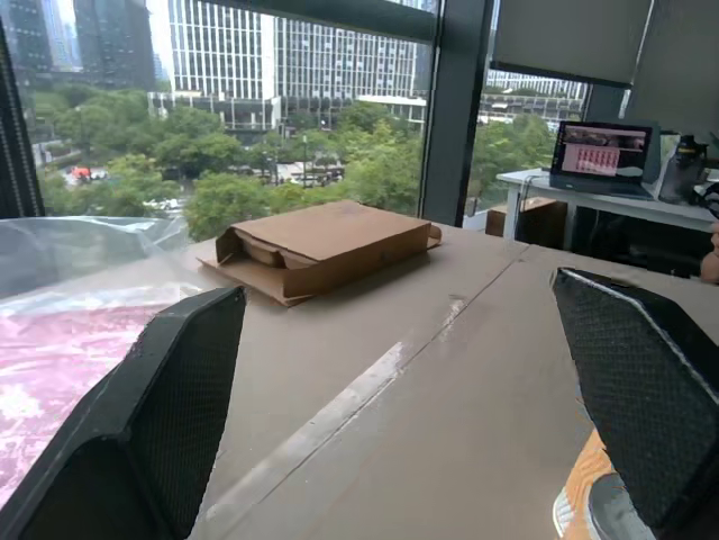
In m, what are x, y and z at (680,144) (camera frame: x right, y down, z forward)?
(0.822, -0.325, 1.124)

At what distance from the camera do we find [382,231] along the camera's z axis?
58.9 centimetres

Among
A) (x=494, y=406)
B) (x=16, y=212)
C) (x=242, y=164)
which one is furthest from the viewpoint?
(x=242, y=164)

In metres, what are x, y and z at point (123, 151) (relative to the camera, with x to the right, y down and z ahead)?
(-0.433, -0.219, 0.806)

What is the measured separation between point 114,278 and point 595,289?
47.5 centimetres

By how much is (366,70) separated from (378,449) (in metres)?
1.105

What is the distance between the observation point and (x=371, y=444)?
0.994 ft

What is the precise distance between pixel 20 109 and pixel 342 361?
580 mm

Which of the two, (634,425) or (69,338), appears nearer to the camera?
(634,425)

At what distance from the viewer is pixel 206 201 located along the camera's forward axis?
0.935m

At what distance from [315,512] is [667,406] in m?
0.231

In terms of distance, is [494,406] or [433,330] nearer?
[494,406]

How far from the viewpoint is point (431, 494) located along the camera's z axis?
0.880ft

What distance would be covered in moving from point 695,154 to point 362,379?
3.934 ft

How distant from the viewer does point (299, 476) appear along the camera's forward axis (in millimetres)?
274

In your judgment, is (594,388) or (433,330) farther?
(433,330)

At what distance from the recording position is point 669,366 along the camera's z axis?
0.212 ft

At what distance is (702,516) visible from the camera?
6.2 cm

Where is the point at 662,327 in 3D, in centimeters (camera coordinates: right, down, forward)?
(4.7, 0.9, 6.8)

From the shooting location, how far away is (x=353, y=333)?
43.6 centimetres

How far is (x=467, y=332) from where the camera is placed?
1.469 ft

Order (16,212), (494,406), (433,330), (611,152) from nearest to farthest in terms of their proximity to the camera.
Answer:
(494,406)
(433,330)
(16,212)
(611,152)

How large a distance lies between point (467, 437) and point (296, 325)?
0.201 m
